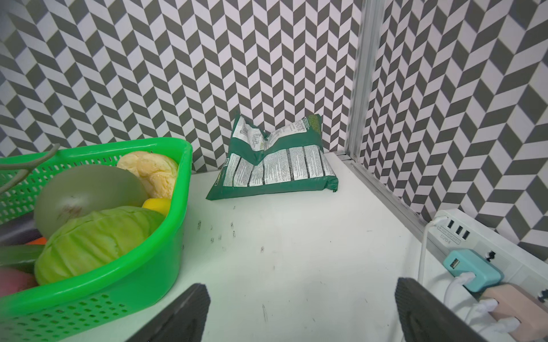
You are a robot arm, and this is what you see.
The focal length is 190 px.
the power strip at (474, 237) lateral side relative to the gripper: Right
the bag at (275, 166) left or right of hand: Left
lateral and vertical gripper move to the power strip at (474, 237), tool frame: Right by 9.4 inches; down by 3.3 inches
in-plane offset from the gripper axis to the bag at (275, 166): Left by 0.7 inches; down by 2.3 inches
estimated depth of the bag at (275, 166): 14.2 inches
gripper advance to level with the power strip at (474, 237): 4.9 inches
